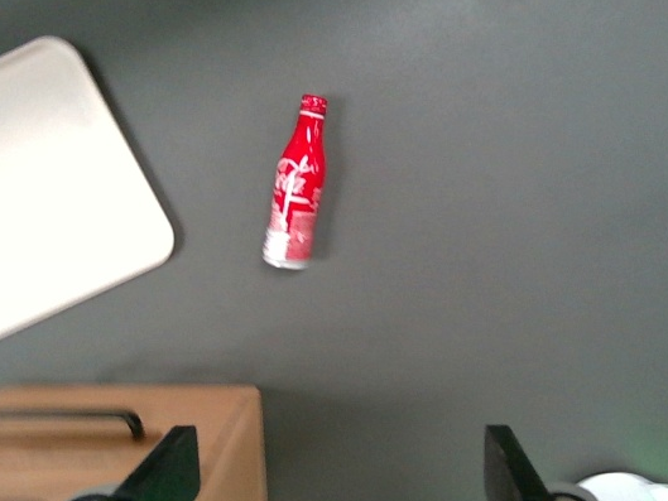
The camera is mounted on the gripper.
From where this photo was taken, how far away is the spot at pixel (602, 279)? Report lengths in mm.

569mm

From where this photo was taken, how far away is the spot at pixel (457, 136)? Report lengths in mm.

543mm

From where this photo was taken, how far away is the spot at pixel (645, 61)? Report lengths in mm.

521mm

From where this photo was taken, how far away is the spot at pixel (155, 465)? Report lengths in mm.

117mm

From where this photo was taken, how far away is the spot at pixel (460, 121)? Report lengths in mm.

540mm

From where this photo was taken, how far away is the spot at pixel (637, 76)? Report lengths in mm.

524mm

